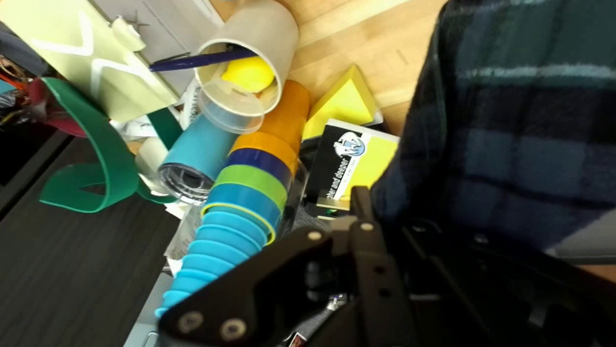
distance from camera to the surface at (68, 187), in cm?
It's about 42.8 cm away.
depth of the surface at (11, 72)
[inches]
Somewhere near 37.3 in.
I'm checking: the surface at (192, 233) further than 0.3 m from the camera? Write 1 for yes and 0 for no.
1
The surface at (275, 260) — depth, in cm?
Close to 10.6 cm.
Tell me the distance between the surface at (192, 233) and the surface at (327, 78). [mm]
roughly 290 mm
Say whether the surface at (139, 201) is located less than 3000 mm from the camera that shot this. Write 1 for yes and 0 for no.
1
